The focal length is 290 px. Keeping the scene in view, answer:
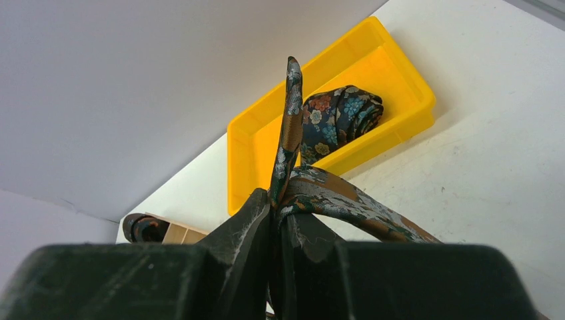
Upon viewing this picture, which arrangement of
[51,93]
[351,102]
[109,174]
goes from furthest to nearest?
[109,174] → [51,93] → [351,102]

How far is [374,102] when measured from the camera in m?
0.444

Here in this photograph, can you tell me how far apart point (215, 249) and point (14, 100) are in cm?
79.2

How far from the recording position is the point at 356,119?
17.38 inches

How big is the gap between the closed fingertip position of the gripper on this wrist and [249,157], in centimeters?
49.5

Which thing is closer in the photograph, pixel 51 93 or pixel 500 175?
pixel 500 175

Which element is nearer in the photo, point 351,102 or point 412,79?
point 412,79

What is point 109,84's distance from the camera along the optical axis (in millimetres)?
628

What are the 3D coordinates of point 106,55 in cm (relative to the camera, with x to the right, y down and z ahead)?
(-35.3, -21.1, 58.2)

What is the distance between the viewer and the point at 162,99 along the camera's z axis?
0.678m

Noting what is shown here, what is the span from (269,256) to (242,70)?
607 millimetres

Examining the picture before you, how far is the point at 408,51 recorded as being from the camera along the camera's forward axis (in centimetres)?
50.1

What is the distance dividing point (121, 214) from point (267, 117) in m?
0.660

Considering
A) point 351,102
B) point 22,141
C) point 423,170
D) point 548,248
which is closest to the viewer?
point 548,248

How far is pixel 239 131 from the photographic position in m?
0.662

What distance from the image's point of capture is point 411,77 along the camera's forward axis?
1.304 ft

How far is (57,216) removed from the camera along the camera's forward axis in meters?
0.859

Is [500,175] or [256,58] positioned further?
[256,58]

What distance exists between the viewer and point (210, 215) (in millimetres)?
656

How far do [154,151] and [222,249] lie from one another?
0.789 metres

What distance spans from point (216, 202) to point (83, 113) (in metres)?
0.374

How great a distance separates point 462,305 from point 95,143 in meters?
0.866

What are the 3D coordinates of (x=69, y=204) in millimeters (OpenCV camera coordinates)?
(-654, 139, 886)

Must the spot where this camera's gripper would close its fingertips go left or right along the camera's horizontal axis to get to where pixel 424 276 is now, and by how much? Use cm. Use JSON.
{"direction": "right", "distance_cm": 1.8}

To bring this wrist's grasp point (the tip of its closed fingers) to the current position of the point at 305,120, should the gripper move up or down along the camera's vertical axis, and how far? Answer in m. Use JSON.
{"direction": "up", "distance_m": 0.084}

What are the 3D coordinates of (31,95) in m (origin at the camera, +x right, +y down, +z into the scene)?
(-0.537, -0.138, 0.616)

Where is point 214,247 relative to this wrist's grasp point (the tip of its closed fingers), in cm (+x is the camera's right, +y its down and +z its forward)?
(-1.4, 0.4, -7.5)
